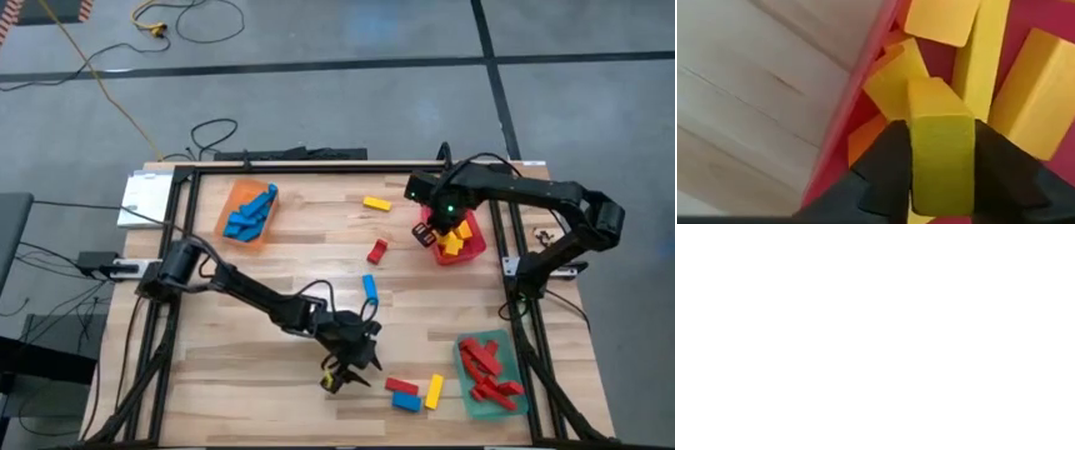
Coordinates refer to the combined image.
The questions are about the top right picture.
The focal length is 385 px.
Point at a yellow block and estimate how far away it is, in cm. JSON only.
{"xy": [943, 142], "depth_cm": 8.7}
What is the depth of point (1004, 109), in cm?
20.5
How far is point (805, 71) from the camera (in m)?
0.20
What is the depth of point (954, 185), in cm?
8.9
